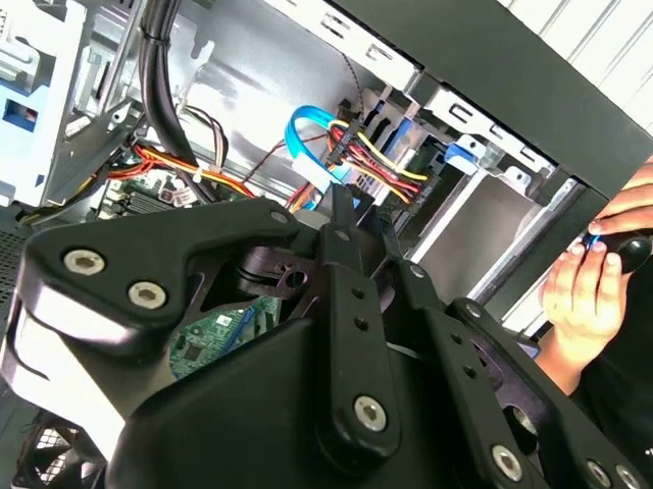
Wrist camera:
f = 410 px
Quick one: depth of the spot at pixel (186, 363)?
(A) 31 centimeters
(B) 62 centimeters
(C) 44 centimeters
-> (C) 44 centimeters
How far does the camera sit from the spot at pixel (372, 346)?
(A) 4 centimeters
(B) 1 centimeter
(C) 8 centimeters
(D) 2 centimeters
-> (C) 8 centimeters
How far from the camera would you say the spot at pixel (70, 141) is?
(A) 18 centimeters
(B) 34 centimeters
-> (A) 18 centimeters
